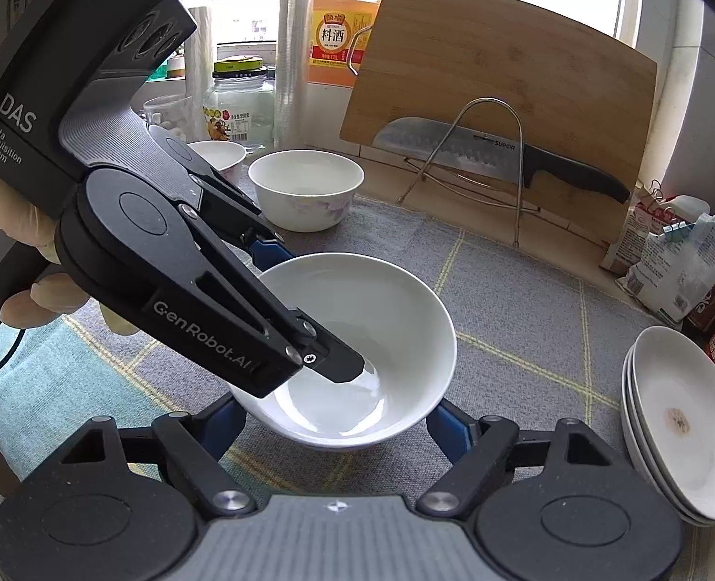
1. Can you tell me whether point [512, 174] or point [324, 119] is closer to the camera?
Point [512, 174] is nearer the lens.
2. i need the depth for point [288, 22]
About 14.6 inches from the camera.
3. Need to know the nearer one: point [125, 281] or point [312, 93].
Point [125, 281].
